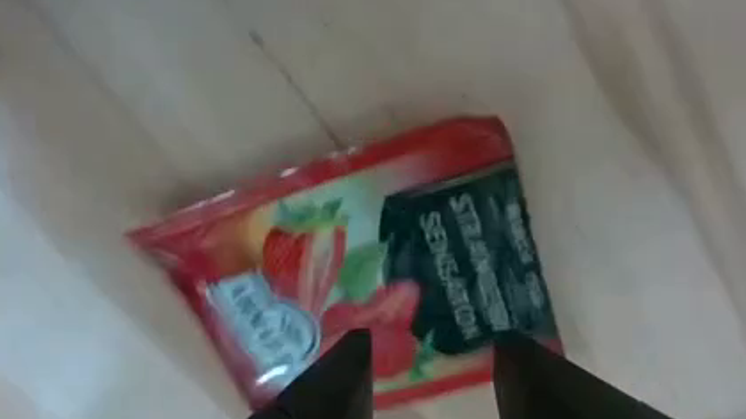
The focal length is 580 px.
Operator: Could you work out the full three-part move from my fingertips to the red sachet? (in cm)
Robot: Left 1.3 cm, up 0.6 cm, forward 1.3 cm.
